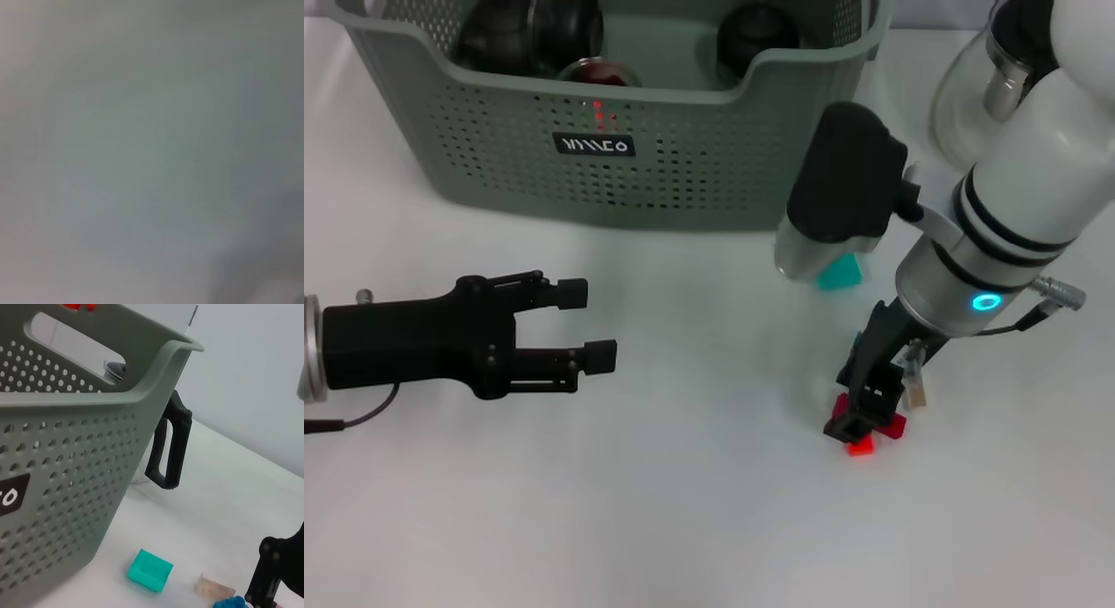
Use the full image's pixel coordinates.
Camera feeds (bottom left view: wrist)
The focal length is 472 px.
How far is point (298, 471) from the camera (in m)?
0.897
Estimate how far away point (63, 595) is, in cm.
33.5
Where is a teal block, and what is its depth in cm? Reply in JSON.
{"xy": [150, 570], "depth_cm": 39.2}
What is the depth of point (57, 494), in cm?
26.3
